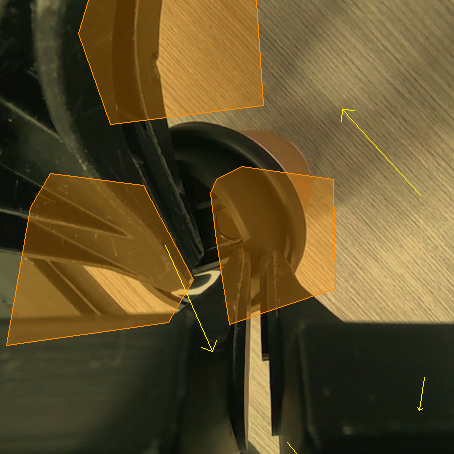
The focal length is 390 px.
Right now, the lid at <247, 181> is 3.1 cm from the gripper tips.
